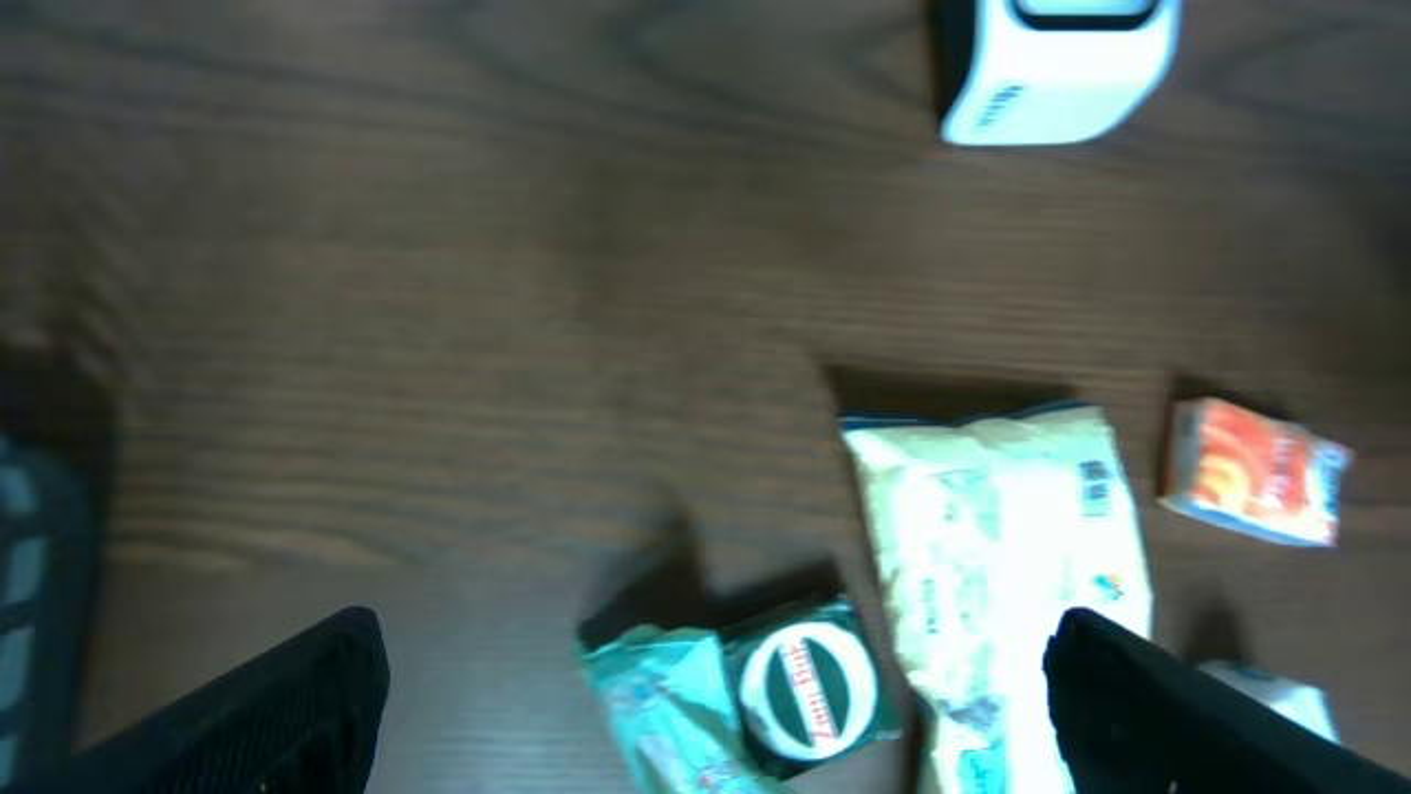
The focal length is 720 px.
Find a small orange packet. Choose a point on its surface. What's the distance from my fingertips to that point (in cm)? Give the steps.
Where the fingertips would meet: at (704, 652), depth: about 9.5 cm
Small orange packet: at (1251, 466), depth: about 32.0 cm
Ahead = object depth - fingertip depth = 32.0 - 9.5 = 22.5 cm
Right of the fingertips: about 24.5 cm
Down from the fingertips: about -0.3 cm
Total distance = sqrt(ahead^2 + right^2 + down^2) = sqrt(22.5^2 + 24.5^2 + (-0.3)^2) = 33.3 cm
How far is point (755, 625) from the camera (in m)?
0.31
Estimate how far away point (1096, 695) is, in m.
0.08
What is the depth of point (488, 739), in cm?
30.3
